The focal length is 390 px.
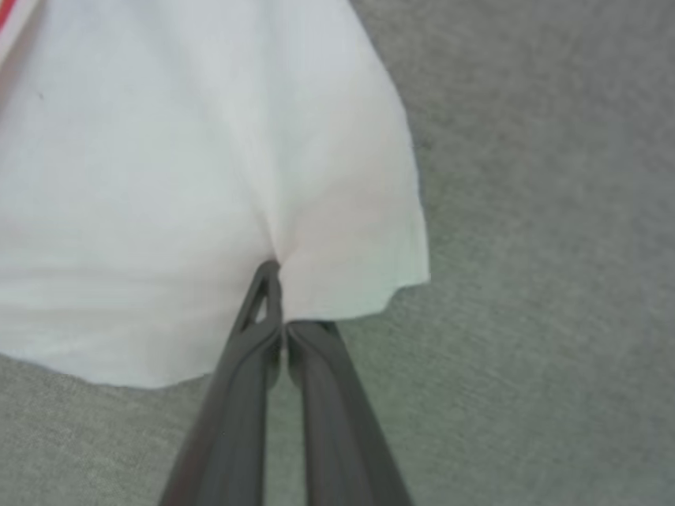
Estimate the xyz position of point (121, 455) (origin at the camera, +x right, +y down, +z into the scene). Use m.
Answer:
(-0.061, 0.058, 0.100)

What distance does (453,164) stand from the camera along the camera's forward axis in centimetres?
10.1

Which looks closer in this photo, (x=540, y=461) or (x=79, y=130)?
(x=79, y=130)

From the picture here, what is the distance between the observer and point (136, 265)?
3.60 inches

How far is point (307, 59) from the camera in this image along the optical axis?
3.55 inches

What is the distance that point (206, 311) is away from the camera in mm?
97

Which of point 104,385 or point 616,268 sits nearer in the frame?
point 104,385

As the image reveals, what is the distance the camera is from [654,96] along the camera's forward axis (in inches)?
4.32

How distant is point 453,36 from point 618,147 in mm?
53

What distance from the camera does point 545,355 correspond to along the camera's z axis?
0.115 meters

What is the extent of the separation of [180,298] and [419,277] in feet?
0.205

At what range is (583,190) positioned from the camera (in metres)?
0.109

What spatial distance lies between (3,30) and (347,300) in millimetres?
103

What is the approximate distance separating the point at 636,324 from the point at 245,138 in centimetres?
12.1

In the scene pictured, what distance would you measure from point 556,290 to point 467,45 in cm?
6.8

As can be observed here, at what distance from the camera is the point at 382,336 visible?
105 mm

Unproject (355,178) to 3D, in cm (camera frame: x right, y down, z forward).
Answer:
(0.4, -1.9, 9.6)

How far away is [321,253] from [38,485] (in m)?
0.110

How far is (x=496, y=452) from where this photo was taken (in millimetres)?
118

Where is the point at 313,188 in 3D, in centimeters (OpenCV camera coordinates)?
(-0.6, -1.6, 9.5)

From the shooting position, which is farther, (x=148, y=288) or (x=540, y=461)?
(x=540, y=461)
